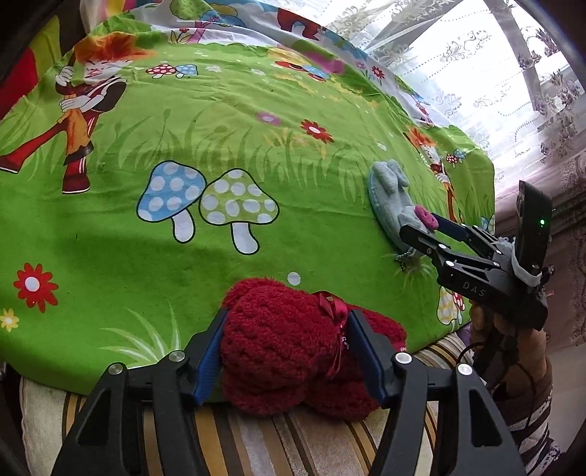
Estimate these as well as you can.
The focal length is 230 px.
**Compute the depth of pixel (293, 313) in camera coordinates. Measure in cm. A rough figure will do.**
10 centimetres

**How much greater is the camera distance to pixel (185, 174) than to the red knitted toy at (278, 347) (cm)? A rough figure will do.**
5 centimetres

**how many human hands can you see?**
there's one hand in view.

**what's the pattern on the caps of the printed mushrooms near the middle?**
pale polka dots

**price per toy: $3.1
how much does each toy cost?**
each toy costs $3.1.

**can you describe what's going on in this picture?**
a fuzzy dark red plush toy sits between black gripper fingers on a bright green sheet printed with cartoon characters and plants. further back, a hand is holding another black gripper near a pale grey plush toy. there's sheer, patterned curtain-like fabric at the top right.

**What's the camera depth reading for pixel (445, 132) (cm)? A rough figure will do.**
42 centimetres

